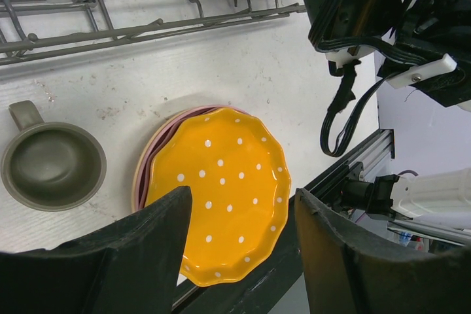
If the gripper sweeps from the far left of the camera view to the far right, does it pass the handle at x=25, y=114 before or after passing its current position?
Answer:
before
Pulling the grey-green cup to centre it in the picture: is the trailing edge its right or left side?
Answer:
left
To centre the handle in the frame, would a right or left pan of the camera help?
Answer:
left
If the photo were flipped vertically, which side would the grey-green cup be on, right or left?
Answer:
left
